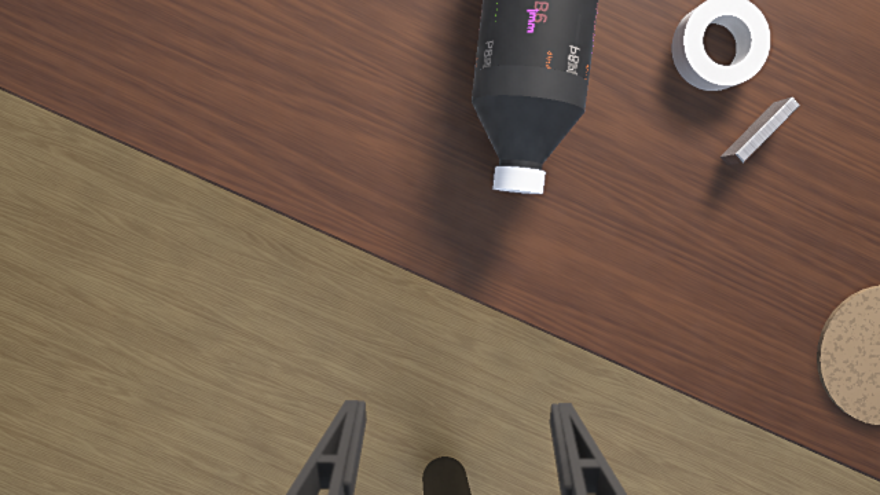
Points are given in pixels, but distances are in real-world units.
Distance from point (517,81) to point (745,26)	16.8 cm
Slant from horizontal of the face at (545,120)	35 deg
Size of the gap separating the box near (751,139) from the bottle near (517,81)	10.5 cm
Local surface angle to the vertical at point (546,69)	86 deg
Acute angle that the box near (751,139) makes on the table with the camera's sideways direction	45 deg
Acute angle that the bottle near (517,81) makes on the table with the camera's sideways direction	84 deg
